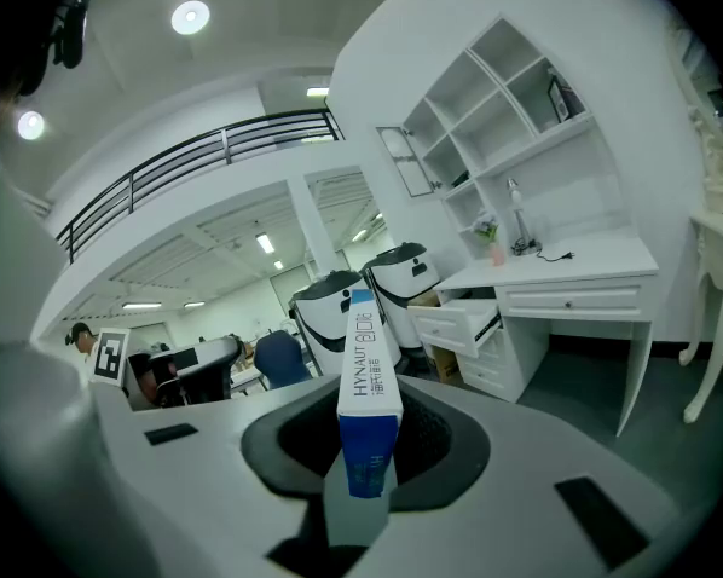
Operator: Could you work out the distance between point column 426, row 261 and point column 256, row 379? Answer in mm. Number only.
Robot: 2001
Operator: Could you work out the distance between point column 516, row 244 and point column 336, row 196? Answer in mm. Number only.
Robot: 2718
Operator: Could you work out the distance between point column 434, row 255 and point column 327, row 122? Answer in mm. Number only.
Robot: 2247
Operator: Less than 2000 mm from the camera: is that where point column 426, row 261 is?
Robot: yes
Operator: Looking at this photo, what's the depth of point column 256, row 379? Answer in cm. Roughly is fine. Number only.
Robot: 167
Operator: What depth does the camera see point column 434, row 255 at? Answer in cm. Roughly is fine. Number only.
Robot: 153
